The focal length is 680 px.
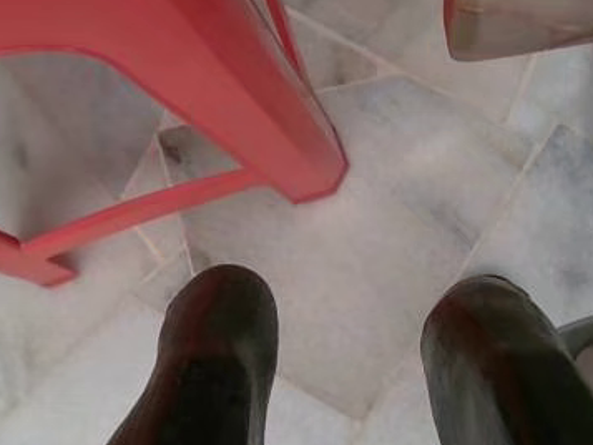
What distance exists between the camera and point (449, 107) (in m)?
0.648

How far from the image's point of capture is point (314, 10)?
2.214ft

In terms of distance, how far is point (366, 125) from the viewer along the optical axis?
65.7cm

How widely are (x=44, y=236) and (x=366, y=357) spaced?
309 mm

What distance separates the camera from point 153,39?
0.296 meters

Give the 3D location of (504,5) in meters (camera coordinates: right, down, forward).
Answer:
(0.097, -0.101, 0.324)

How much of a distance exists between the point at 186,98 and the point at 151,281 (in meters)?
0.346

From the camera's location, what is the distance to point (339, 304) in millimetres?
643

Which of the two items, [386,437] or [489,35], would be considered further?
[386,437]

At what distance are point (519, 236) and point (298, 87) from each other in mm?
276

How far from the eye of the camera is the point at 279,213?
25.99 inches

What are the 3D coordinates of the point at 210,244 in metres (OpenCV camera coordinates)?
(-0.086, 0.023, 0.667)

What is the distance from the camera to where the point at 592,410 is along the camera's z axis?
66mm

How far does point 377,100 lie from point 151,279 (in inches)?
11.15

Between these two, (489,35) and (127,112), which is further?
(127,112)

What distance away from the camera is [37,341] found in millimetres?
683

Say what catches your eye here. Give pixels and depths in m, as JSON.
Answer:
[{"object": "marble floor", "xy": [429, 234], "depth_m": 0.639}]

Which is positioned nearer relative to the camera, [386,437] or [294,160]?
[294,160]
